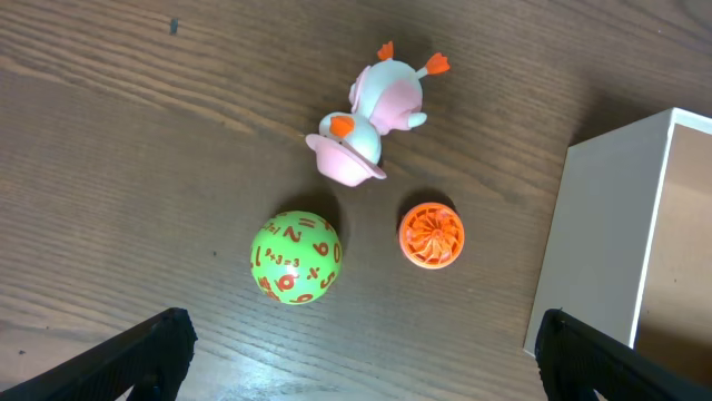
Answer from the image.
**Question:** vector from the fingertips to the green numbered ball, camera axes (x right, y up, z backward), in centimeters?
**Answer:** (-4.0, -0.1, -13.5)

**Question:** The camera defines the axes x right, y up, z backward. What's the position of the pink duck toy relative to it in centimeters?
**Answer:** (2.0, 8.1, -26.7)

